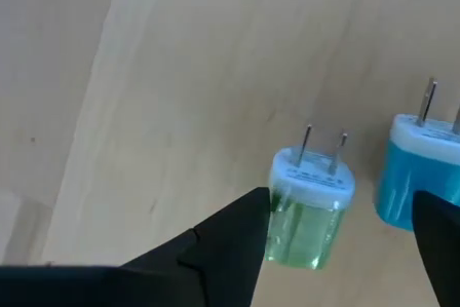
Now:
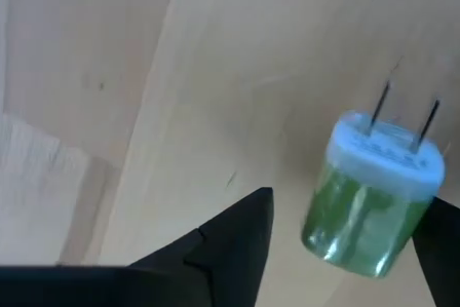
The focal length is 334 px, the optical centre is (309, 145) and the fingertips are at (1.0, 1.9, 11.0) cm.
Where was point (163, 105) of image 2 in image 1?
[91, 151]
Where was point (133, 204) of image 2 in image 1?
[67, 238]
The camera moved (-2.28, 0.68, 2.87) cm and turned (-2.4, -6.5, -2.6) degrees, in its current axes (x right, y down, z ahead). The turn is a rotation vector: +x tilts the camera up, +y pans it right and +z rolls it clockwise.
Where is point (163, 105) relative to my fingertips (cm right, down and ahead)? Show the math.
Same point in image 1: (91, 151)
Lens distortion: small
Corrected for the turn = (91, 151) rotated by (2.4, 6.5, 2.6) degrees = (142, 129)
Disparity in y = 129 − 105 = 24 px
Pixels from centre = 129 − 145 = -16 px
Depth = (focal length × move down − pixels from centre × move ahead) ÷ disparity = (334 × 0.68 − (-16) × 2.87) ÷ 24 = (227.12 − (-45.92)) ÷ 24 = 273.04 ÷ 24 = 11.4 cm
Right of the camera = (x − centre x) × depth ÷ focal length = (163 − 309) × 11.4 ÷ 334 = -5.0 cm
Down from the camera = (y − centre y) × depth ÷ focal length = (105 − 145) × 11.4 ÷ 334 = -1.4 cm
From the fingertips = (right, down, depth) − fingertips = (-5.0, -1.4, 11.4) − (1.0, 1.9, 11.0) = (-6.0, -3.3, 0.4) cm
Would the fingertips close on that exact spot? no
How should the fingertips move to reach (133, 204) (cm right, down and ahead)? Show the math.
Same point in image 1: (67, 238)
Lens distortion: small, but there's too little parallax to triangulate reliably
Depth by eye ≈ 12.9 cm
Right of the camera = (x − centre x) × depth ÷ focal length = (133 − 309) × 12.9 ÷ 334 = -6.8 cm
Down from the camera = (y − centre y) × depth ÷ focal length = (204 − 145) × 12.9 ÷ 334 = 2.3 cm
From the fingertips = (right, down, depth) − fingertips = (-6.8, 2.3, 12.9) − (1.0, 1.9, 11.0) = (-7.8, 0.4, 1.9) cm
Would the fingertips close on that exact spot? no
